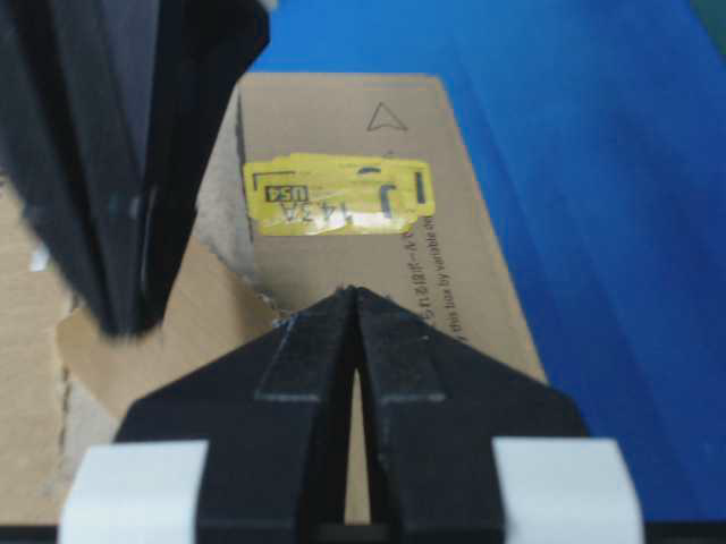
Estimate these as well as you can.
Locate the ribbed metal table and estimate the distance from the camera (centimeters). not in frame
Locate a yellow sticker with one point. (338, 195)
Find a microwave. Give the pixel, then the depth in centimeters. microwave not found
